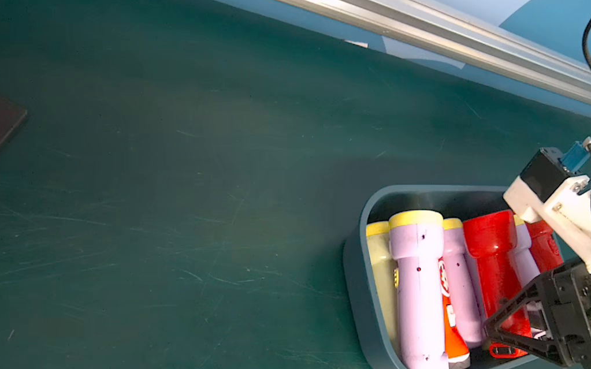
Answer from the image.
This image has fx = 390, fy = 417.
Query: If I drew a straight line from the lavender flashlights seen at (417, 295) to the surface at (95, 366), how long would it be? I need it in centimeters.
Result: 22.0 cm.
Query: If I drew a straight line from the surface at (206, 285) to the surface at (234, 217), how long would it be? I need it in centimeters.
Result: 5.7 cm.
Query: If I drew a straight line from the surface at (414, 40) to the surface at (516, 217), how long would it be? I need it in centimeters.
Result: 20.5 cm.
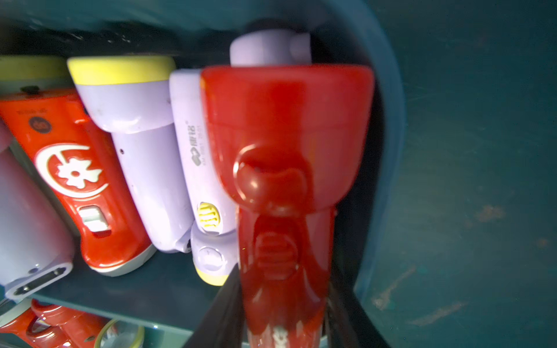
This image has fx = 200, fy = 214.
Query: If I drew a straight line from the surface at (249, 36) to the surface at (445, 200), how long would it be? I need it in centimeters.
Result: 15.3 cm.
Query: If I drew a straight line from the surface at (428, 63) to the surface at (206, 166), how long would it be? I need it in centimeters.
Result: 13.0 cm.
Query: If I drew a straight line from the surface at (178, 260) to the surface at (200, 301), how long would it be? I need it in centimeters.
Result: 3.5 cm.
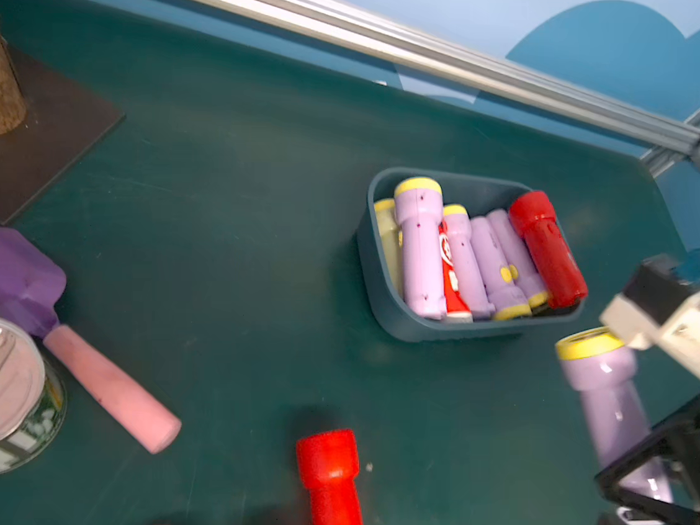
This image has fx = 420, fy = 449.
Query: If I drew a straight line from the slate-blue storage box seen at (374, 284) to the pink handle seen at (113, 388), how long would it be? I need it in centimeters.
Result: 21.3 cm.
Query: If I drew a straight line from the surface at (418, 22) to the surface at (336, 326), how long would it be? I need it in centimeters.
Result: 38.5 cm.
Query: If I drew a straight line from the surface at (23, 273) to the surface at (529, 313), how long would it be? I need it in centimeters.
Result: 42.6 cm.
